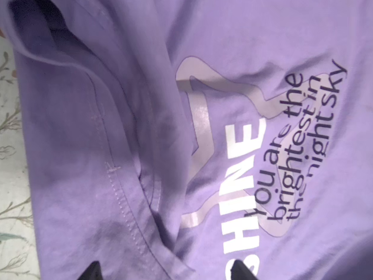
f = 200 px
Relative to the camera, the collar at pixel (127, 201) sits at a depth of 14.7 cm.
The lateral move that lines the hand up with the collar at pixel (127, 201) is 2.6 cm left.
